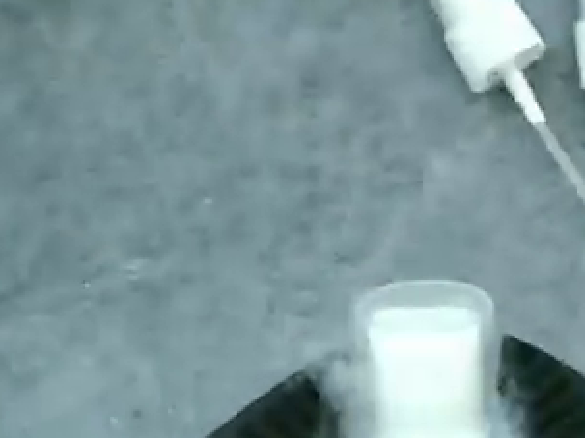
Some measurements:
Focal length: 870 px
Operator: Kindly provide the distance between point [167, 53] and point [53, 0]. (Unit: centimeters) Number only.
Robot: 3.9
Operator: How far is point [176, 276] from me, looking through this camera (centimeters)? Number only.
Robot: 26.8
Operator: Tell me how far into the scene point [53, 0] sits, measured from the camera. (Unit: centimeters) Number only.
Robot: 27.7
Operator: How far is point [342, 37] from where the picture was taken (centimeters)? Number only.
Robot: 25.2
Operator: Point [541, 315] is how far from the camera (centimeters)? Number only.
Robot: 23.8
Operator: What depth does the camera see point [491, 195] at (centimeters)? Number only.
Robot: 24.1
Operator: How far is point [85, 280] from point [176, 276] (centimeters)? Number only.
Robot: 2.9
